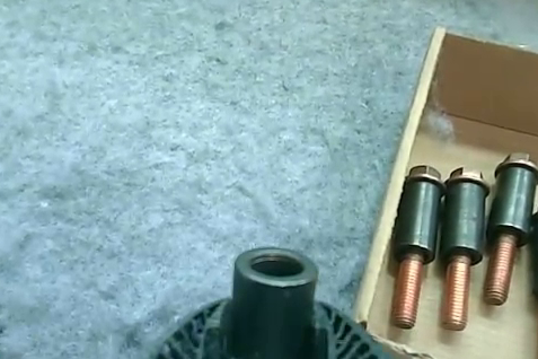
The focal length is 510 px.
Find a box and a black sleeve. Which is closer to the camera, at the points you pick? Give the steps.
Box: pixel (531, 94), depth ≈ 24.5 cm
Black sleeve: pixel (274, 331), depth ≈ 11.5 cm
Compare the depths: 11.5 < 24.5
Answer: black sleeve
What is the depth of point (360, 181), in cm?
24.7
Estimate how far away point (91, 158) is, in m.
0.248
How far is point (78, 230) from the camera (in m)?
0.226
